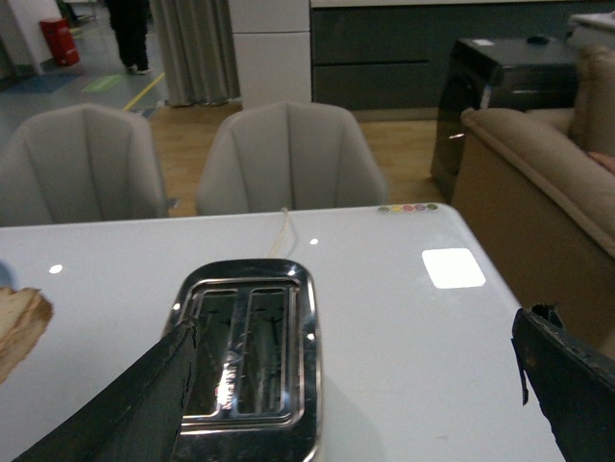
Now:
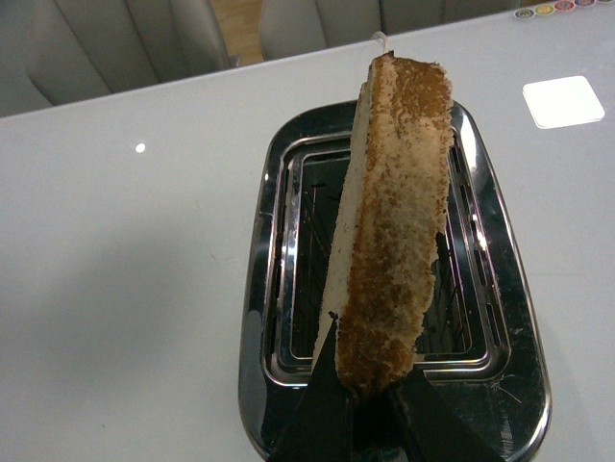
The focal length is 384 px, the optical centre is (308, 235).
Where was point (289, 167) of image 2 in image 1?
[193, 298]
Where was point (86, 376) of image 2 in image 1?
out of view
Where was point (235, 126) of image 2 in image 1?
[163, 263]
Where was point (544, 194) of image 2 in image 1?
[384, 334]
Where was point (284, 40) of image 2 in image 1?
[214, 202]
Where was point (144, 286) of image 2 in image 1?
[50, 394]
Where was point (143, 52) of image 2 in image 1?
[94, 193]
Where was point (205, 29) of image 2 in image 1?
[152, 185]
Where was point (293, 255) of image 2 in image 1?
hidden
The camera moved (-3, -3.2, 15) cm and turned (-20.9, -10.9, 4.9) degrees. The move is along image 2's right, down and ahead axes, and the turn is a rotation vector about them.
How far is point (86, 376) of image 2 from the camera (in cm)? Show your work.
Same point in image 1: out of view, so can't triangulate
Depth ≈ 42.8 cm
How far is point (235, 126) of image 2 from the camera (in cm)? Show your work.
Same point in image 1: (163, 263)
Lens distortion: small
Corrected for the turn = (163, 263) rotated by (20.9, 10.9, -4.9) degrees = (236, 131)
Disparity in y = 131 - 126 = 5 px, too small to triangulate
Depth ≈ 59.1 cm
